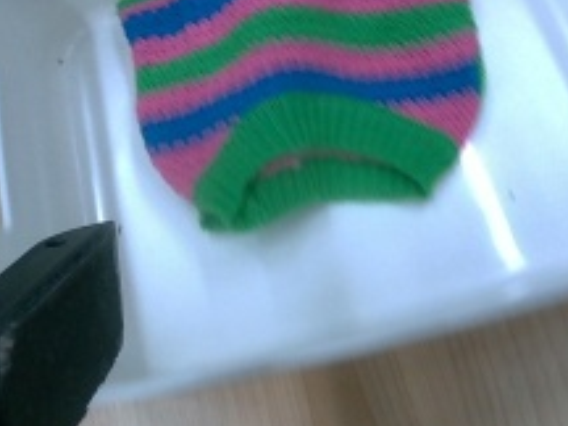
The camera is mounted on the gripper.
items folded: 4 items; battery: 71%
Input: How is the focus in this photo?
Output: Soft and slightly blurry
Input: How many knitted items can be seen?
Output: There is one knitted item in view.
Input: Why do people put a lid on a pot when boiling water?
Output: A lid keeps the heat in, so the water boils sooner.
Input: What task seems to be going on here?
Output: Handling a knitted item in a tray
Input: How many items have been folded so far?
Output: 4 items
Input: Judge whether the striped knit sweater at 311,53 lies more than 10 centimetres away from the camera. Write 1 for yes and 0 for no.
Output: 1
